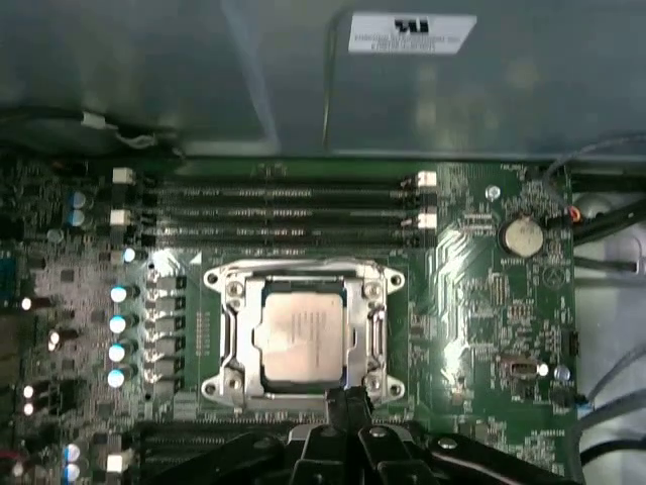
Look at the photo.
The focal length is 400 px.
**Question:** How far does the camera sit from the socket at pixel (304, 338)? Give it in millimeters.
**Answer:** 197 millimeters.

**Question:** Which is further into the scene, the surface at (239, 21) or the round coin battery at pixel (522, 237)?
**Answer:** The round coin battery at pixel (522, 237).

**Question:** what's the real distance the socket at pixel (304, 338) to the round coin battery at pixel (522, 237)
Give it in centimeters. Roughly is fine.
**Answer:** 12 centimeters.

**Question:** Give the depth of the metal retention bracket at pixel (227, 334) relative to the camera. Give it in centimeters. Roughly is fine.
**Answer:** 20 centimeters.

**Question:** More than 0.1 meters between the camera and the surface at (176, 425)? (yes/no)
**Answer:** Yes.

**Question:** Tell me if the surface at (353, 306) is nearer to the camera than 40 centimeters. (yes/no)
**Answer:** Yes.

